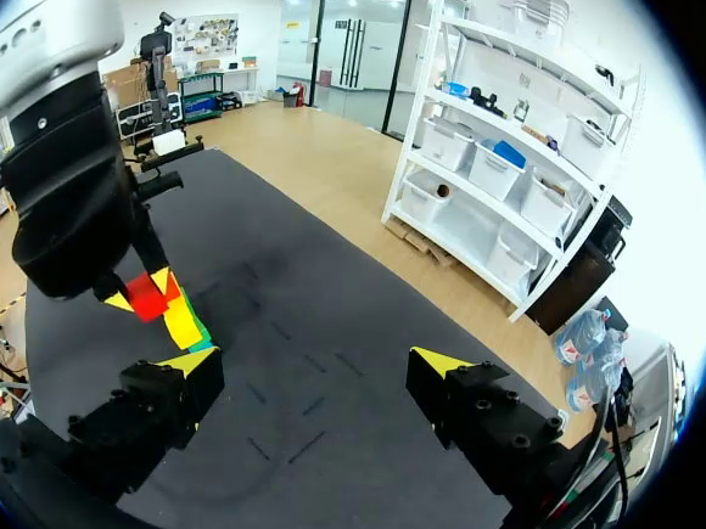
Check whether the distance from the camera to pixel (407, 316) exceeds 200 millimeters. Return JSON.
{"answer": true}

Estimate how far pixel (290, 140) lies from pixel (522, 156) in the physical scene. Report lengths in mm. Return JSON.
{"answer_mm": 2262}

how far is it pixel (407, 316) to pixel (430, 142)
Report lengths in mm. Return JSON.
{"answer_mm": 1218}

